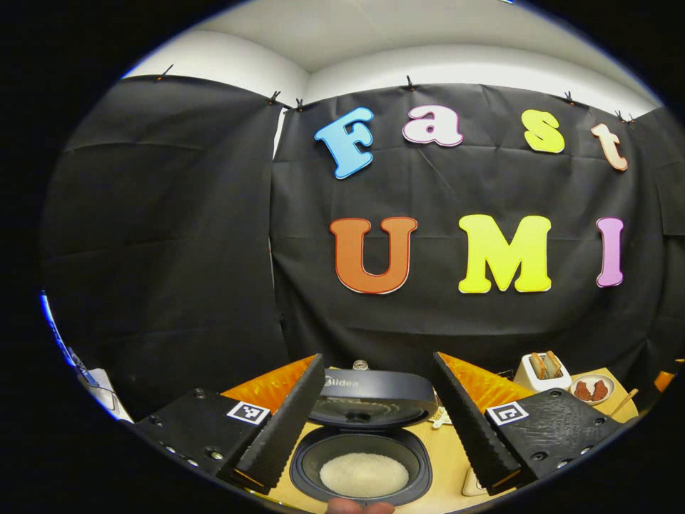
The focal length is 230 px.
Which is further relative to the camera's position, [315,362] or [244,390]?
[315,362]

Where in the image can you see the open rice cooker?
(358,464)

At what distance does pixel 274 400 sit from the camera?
86 millimetres

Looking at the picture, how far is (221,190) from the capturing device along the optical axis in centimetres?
75.6

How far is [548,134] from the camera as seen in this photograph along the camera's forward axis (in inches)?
18.33

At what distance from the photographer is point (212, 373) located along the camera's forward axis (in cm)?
68.0

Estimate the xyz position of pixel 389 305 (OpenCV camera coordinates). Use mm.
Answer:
(164, 200, 788)

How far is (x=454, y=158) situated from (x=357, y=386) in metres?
0.83

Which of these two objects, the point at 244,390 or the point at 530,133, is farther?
the point at 530,133

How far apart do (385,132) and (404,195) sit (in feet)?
1.06

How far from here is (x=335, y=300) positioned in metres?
0.86

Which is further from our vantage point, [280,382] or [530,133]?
[530,133]

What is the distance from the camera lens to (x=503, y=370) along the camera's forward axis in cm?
57.7

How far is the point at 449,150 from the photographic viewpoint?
2.239ft

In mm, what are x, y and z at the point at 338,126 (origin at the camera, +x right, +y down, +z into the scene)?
(-47, -636, 840)

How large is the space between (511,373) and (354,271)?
75.3 cm

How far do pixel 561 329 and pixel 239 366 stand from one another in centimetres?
125.2

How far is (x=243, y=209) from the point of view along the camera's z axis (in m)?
0.83
